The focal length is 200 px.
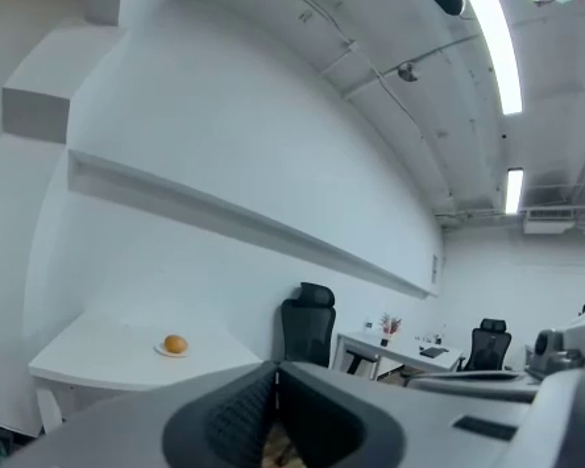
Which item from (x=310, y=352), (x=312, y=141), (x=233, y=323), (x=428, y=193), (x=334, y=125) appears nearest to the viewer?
(x=233, y=323)

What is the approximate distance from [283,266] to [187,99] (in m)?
1.197

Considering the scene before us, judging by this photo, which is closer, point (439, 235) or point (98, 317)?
point (98, 317)

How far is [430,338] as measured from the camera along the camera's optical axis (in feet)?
10.843

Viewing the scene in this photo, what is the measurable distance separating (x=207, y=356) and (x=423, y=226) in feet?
11.819

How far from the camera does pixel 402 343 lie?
1.593 meters

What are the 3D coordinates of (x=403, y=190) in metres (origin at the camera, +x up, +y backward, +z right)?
(0.637, -2.616, 1.546)

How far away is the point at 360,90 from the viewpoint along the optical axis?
5.670 feet

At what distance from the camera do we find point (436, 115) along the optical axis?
1.995m

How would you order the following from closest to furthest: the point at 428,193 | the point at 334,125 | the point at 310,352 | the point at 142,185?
the point at 142,185 < the point at 310,352 < the point at 334,125 < the point at 428,193

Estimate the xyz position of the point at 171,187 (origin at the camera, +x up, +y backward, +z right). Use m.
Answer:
(0.256, -0.935, -0.618)

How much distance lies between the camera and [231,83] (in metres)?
1.104

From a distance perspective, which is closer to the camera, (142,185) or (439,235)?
(142,185)

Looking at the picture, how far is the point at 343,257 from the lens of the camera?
1.817 meters

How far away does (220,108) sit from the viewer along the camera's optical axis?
1.046 meters

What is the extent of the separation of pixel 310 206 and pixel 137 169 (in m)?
1.050

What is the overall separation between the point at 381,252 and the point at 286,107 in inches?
63.21

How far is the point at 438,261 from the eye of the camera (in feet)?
12.045

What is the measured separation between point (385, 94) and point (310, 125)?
3.417ft

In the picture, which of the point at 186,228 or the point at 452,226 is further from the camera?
the point at 452,226

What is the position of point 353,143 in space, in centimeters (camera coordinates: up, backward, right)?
(90.5, -189.1, 60.2)

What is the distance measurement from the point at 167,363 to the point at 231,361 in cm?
24.3

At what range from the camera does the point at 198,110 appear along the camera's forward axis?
96.2 cm
